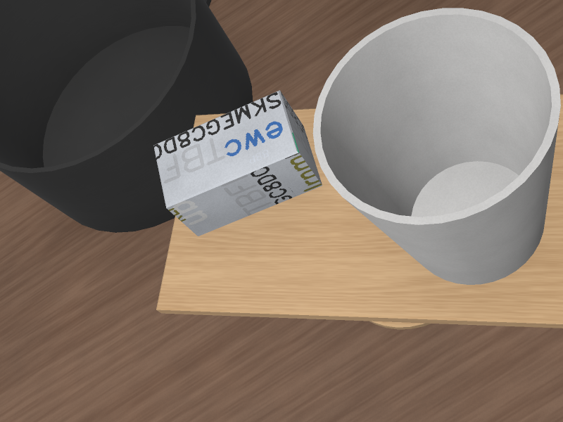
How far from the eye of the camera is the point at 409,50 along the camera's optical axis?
1.152ft

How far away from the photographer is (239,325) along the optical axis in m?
0.52

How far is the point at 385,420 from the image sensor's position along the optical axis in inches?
18.24

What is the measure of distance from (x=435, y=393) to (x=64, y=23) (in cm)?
36.2

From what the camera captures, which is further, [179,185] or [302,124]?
[302,124]

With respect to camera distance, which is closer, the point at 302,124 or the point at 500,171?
the point at 500,171

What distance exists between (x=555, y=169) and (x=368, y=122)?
9.9cm

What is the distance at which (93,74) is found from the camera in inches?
25.16

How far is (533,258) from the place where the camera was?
1.272ft

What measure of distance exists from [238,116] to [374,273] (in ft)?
0.34

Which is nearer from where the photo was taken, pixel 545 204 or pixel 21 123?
pixel 545 204

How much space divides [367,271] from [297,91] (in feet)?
0.64

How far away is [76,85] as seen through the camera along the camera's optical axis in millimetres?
640

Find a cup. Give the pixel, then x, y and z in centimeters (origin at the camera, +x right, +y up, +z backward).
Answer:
(445,139), at (7.6, 3.3, -40.0)

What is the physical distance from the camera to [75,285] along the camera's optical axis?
1.874 ft

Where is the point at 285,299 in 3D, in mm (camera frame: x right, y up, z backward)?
(2, -43, -422)

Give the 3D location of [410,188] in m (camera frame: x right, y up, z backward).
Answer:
(0.061, 0.011, -0.409)

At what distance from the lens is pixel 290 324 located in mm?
506
